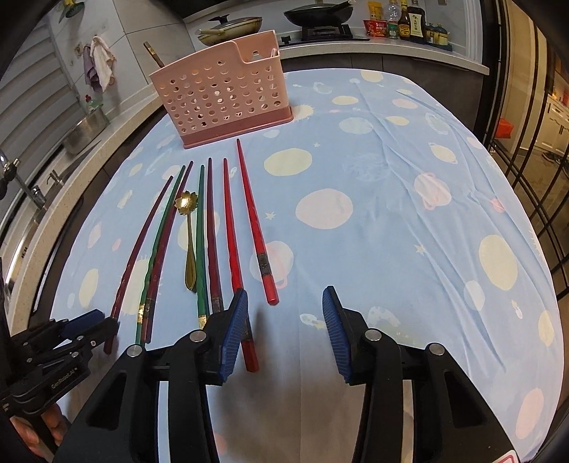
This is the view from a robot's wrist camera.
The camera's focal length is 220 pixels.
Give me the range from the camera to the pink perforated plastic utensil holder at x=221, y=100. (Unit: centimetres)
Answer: 26 cm
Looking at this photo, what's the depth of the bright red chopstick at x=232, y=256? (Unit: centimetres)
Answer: 17 cm
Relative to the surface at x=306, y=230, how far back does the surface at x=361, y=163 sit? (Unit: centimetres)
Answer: 3 cm
